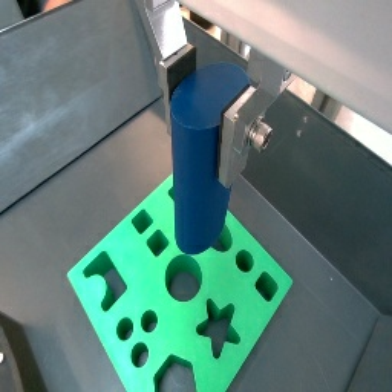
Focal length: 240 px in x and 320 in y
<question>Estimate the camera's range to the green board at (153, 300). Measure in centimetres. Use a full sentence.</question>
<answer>From the viewpoint of this photo, the green board at (153, 300) is 32.3cm away.</answer>
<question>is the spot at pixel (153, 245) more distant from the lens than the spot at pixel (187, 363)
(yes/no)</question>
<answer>Yes</answer>
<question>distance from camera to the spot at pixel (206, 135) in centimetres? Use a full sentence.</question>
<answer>From the lens, the spot at pixel (206, 135) is about 11.7cm away.</answer>
